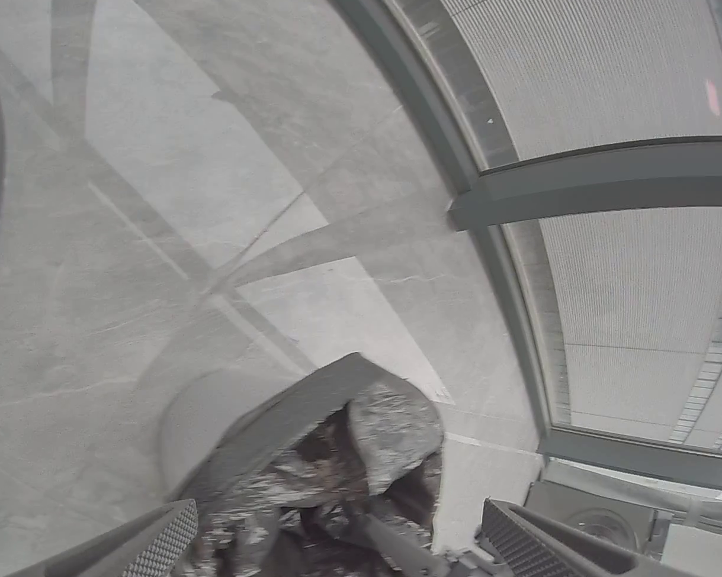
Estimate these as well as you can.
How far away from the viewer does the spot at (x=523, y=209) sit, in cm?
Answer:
It's roughly 65.3 cm from the lens.
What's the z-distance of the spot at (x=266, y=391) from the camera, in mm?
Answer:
Its depth is about 388 mm.
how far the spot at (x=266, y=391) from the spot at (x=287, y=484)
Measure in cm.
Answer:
28.4 cm or so.
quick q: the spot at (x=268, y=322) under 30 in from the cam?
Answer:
Yes
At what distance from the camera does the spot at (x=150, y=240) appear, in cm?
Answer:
Estimated at 30.1 cm.
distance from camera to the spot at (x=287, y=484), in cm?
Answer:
The depth is 12.4 cm.
